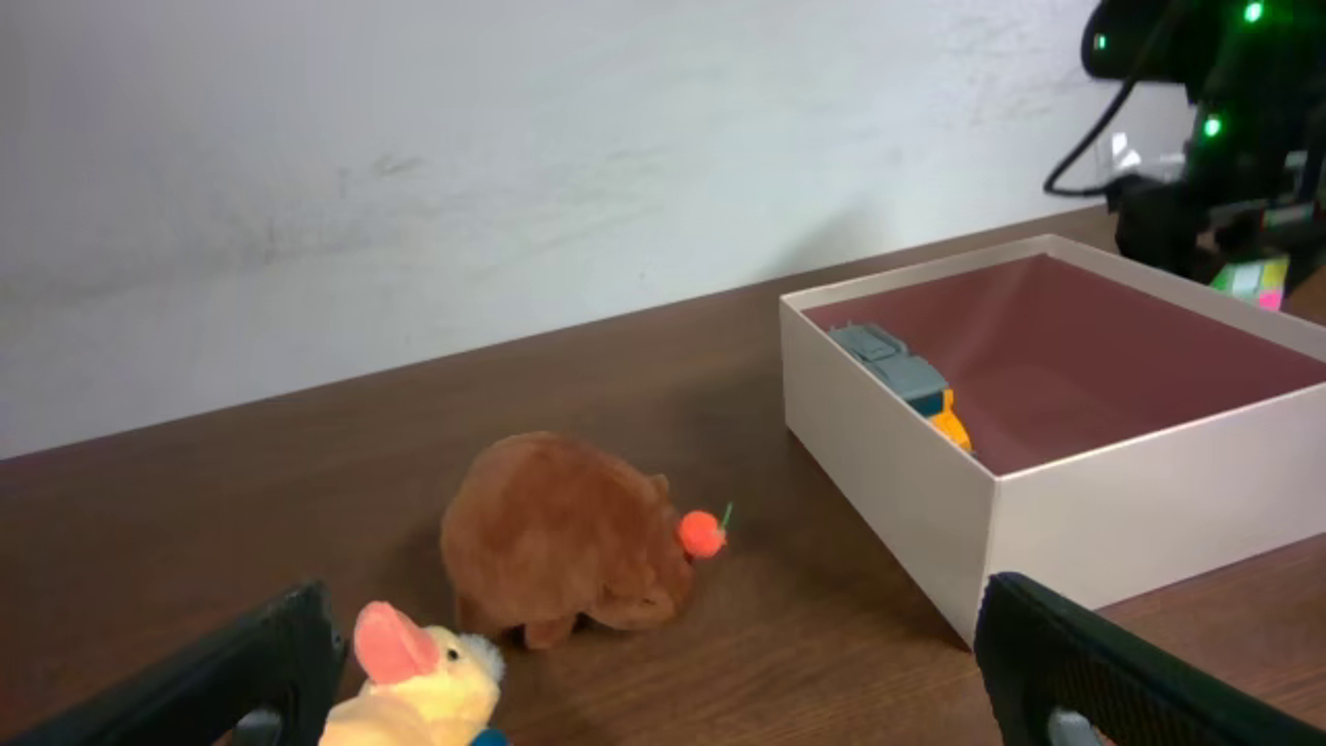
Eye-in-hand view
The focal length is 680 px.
Would the brown plush near (560,521) turn out too wide for fingers spreading to 4 centimetres?
Yes
Answer down or up: on screen, which way is the brown plush near (560,521) from the yellow plush near (425,701)?
Up
Move the yellow plush near (425,701), not the camera: which way, horizontally, gets it centred in the image?
Right
